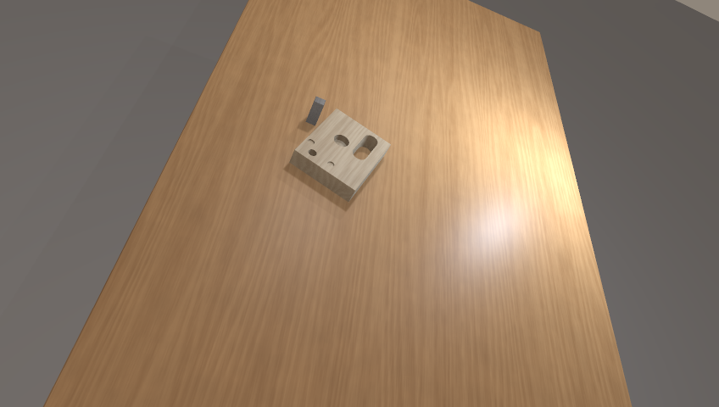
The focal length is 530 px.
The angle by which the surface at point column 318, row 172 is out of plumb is 1 degree.
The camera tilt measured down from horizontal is 46 degrees.
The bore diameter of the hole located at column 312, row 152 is 18 mm.
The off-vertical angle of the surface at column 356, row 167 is 90 degrees.
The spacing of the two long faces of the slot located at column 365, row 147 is 33 mm.
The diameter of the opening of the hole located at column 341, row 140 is 35 mm.
